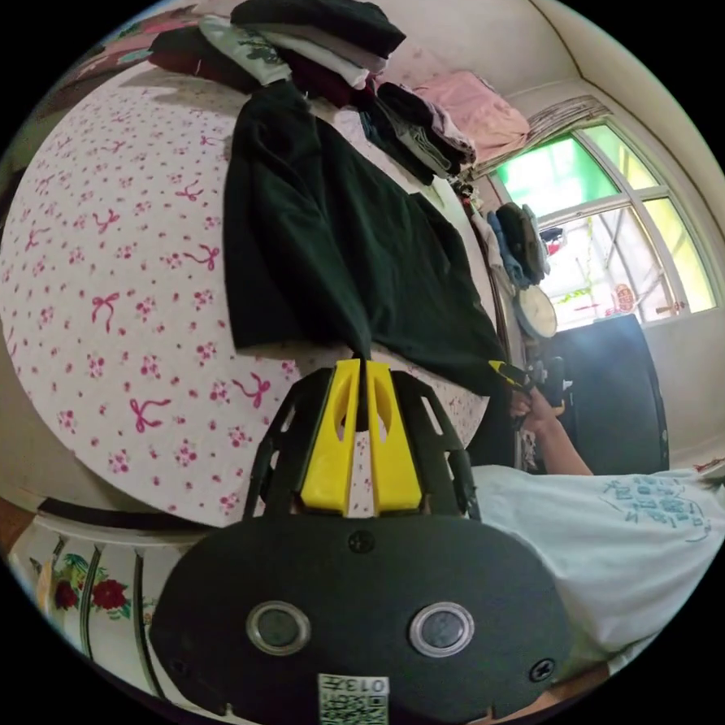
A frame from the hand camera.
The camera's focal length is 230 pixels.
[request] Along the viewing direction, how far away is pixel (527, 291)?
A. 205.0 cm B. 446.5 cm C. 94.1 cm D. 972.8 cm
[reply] C. 94.1 cm
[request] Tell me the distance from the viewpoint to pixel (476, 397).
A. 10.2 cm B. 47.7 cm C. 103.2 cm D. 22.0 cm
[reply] B. 47.7 cm
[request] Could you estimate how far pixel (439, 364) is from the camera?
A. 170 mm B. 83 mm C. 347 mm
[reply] C. 347 mm
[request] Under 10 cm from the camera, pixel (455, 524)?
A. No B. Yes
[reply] B. Yes
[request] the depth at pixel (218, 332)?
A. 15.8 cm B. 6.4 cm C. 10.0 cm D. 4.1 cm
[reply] A. 15.8 cm
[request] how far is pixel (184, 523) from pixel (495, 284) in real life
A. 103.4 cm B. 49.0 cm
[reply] A. 103.4 cm
